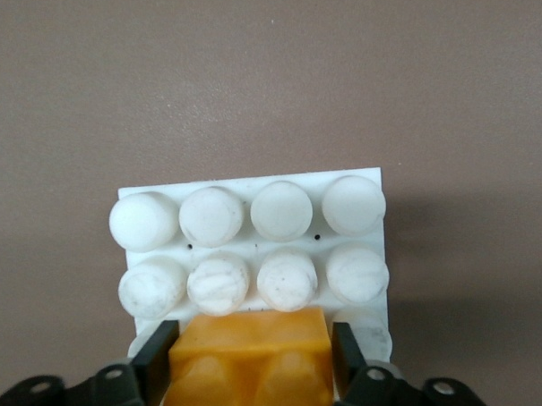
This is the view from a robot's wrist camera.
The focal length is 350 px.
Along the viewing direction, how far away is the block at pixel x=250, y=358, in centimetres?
Approximately 12.8cm.

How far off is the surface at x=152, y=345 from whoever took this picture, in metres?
Approximately 0.132m.

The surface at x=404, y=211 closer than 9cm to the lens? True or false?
False.

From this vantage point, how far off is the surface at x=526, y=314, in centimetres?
Approximately 17.4cm.

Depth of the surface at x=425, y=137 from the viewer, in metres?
Approximately 0.167m.

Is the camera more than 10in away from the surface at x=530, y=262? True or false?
False.

